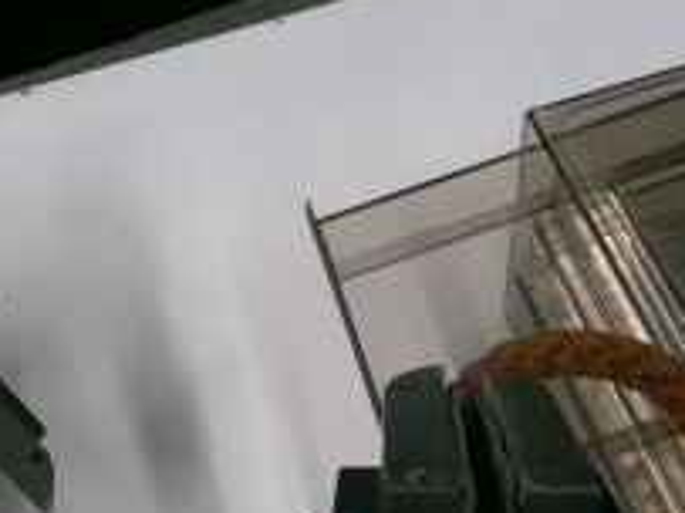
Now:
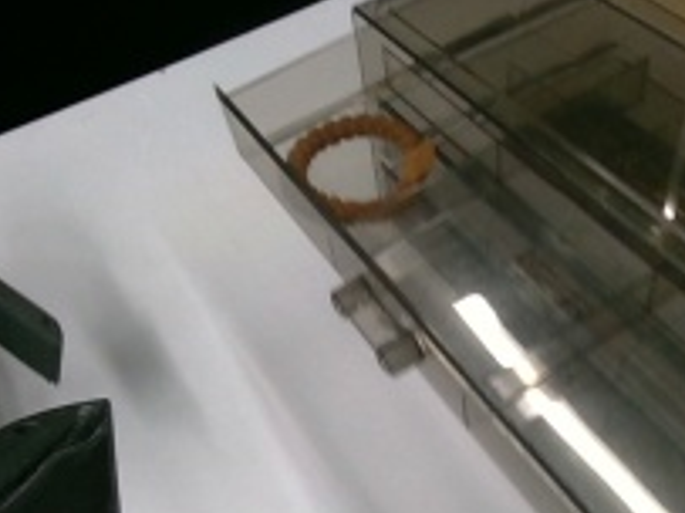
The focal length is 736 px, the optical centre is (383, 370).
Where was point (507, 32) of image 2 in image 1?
out of view
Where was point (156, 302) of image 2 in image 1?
[207, 365]
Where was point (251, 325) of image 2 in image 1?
[310, 432]
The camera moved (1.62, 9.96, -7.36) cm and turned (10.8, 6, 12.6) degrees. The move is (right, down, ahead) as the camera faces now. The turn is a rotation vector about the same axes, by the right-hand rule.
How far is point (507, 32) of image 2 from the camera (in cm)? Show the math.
Same point in image 1: out of view, so can't triangulate
Depth ≈ 30.3 cm
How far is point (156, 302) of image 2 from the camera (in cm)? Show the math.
Same point in image 1: (207, 365)
Lens distortion: small
Without the rotation = (207, 365) rotated by (-10.8, -6, -12.6) degrees = (138, 556)
Shift in y = 556 − 302 = 254 px
Pixels from centre = 556 − 370 = 186 px
Depth = (focal length × move down − pixels from centre × move ahead) ÷ shift = (736 × 9.96 − 186 × (-7.36)) ÷ 254 = (7330.56 − (-1368.96)) ÷ 254 = 8699.52 ÷ 254 = 34.3 cm
